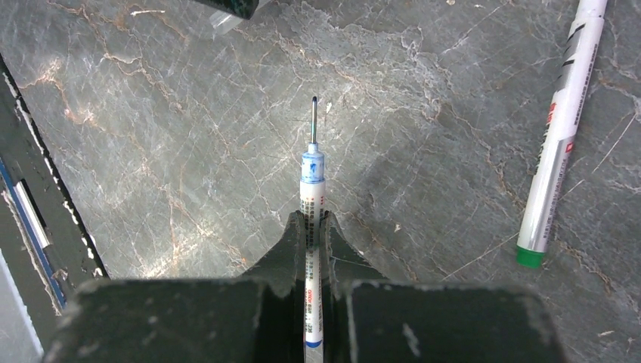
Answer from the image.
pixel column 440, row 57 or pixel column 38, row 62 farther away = pixel column 38, row 62
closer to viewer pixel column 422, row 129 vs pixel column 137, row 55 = pixel column 422, row 129
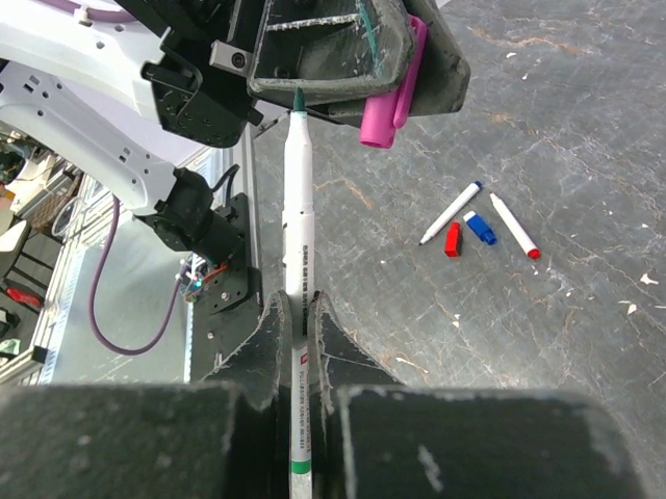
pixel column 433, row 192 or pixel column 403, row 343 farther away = pixel column 433, row 192
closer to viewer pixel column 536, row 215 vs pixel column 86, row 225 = pixel column 536, row 215
